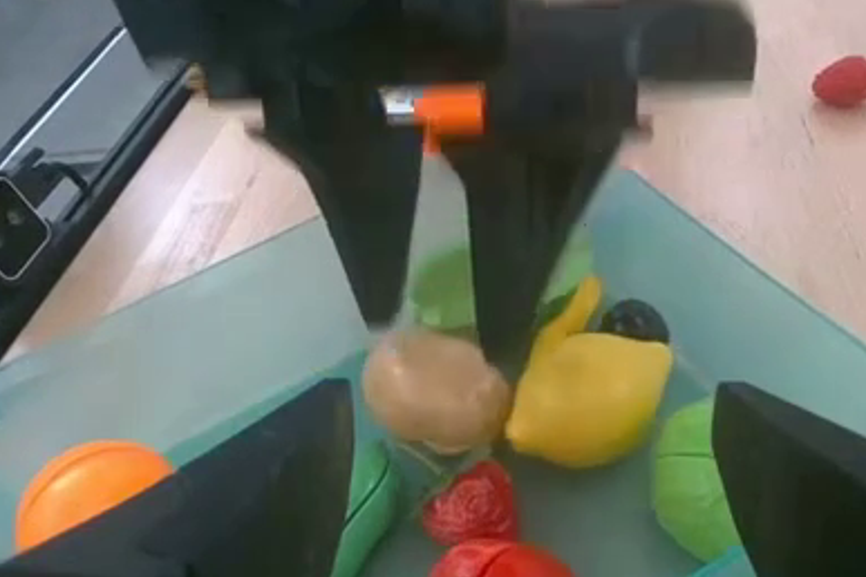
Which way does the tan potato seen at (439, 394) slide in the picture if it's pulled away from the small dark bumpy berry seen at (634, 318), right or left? Left.
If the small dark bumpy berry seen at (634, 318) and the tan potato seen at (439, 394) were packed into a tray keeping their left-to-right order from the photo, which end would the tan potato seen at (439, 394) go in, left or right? Left.
